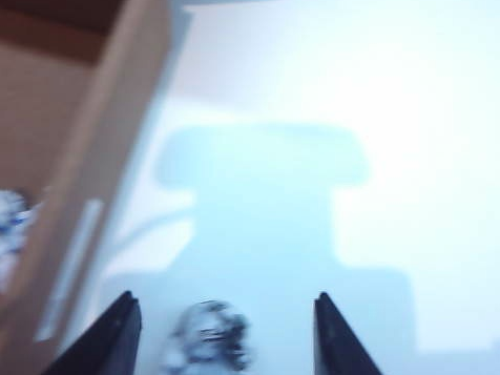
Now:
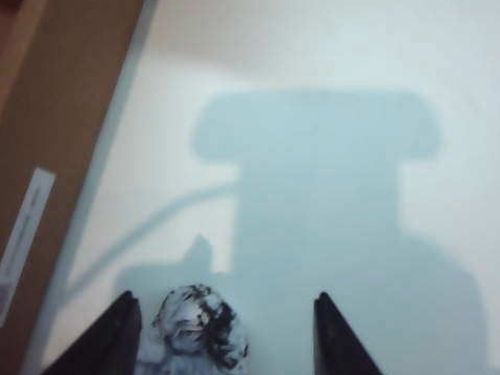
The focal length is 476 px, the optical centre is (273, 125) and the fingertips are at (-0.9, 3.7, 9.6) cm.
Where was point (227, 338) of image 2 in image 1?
[240, 344]
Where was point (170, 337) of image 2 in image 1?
[192, 345]
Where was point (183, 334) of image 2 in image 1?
[203, 342]
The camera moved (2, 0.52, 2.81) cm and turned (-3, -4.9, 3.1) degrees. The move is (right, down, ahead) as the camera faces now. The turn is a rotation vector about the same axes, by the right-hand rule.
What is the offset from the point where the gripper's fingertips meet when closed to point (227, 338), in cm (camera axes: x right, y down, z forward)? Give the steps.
Same point in image 1: (240, 344)
Lens distortion: small
Without the rotation = (240, 344) rotated by (3, 4.9, -3.1) degrees = (292, 315)
Disparity in x = 292 − 227 = 65 px
Pixels from centre = 292 − 273 = 19 px
Depth = (focal length × move right − pixels from centre × move ahead) ÷ disparity = (476 × 2 − 19 × 2.81) ÷ 65 = (952 − 53.39) ÷ 65 = 898.61 ÷ 65 = 13.8 cm
Right of the camera = (x − centre x) × depth ÷ focal length = (227 − 273) × 13.8 ÷ 476 = -1.3 cm
Down from the camera = (y − centre y) × depth ÷ focal length = (338 − 125) × 13.8 ÷ 476 = 6.2 cm
Offset = (right, down, depth) − fingertips = (-1.3, 6.2, 13.8) − (-0.9, 3.7, 9.6) = (-0.4, 2.5, 4.2) cm
If I closed now, would that point be between the fingertips? no
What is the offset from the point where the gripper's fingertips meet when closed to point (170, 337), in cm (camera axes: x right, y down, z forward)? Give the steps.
Same point in image 1: (192, 345)
Lens distortion: small
Without the rotation = (192, 345) rotated by (3, 4.9, -3.1) degrees = (246, 316)
Disparity in x = 246 − 170 = 76 px
Pixels from centre = 246 − 273 = -27 px
Depth = (focal length × move right − pixels from centre × move ahead) ÷ disparity = (476 × 2 − (-27) × 2.81) ÷ 76 = (952 − (-75.87)) ÷ 76 = 1027.87 ÷ 76 = 13.5 cm
Right of the camera = (x − centre x) × depth ÷ focal length = (170 − 273) × 13.5 ÷ 476 = -2.9 cm
Down from the camera = (y − centre y) × depth ÷ focal length = (337 − 125) × 13.5 ÷ 476 = 6.0 cm
Offset = (right, down, depth) − fingertips = (-2.9, 6.0, 13.5) − (-0.9, 3.7, 9.6) = (-2.0, 2.3, 3.9) cm
If I closed now, would that point be between the fingertips? no
